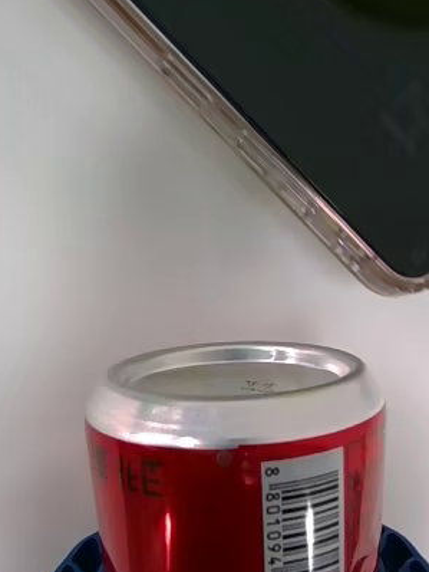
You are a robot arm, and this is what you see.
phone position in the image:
x=317, y=55
